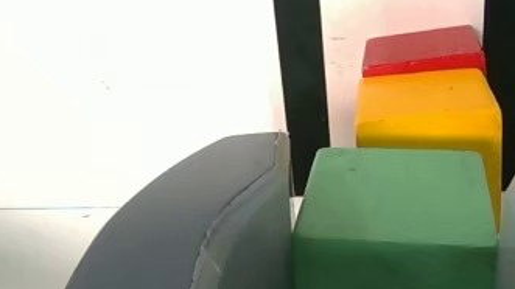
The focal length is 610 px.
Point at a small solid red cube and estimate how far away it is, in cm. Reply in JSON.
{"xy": [441, 48], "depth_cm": 20.6}
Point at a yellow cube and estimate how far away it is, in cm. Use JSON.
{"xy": [427, 109], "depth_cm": 17.1}
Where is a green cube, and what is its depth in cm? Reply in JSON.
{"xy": [431, 274], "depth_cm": 11.6}
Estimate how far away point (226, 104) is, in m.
0.259
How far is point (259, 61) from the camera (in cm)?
24.8
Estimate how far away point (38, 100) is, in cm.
27.1
